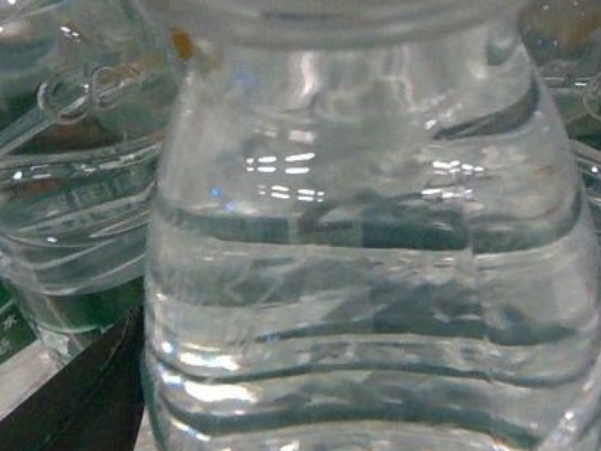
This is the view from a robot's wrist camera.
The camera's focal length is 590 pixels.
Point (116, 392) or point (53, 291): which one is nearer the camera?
Point (116, 392).
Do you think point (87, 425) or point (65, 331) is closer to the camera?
Point (87, 425).
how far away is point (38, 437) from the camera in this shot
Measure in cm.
7.3cm.
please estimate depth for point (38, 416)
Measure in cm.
7.7cm.
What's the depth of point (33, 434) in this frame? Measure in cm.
7.4cm.
